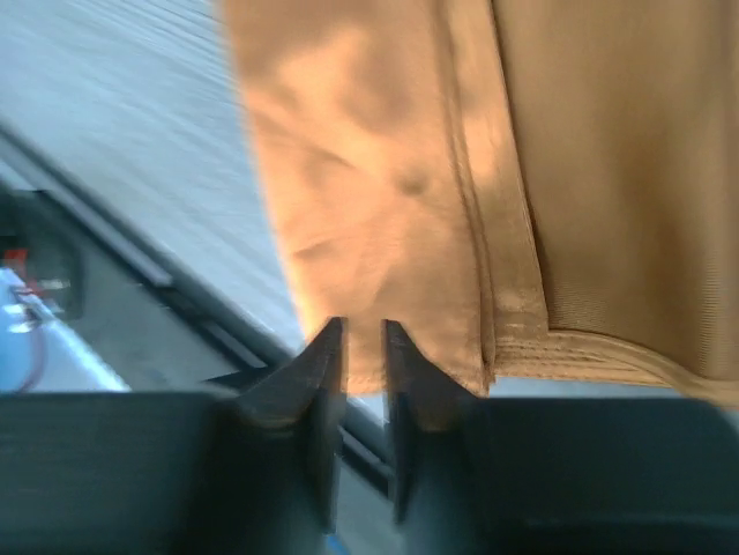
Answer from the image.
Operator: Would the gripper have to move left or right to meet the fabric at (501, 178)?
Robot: right
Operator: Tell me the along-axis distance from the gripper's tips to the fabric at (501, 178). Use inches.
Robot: 1.0
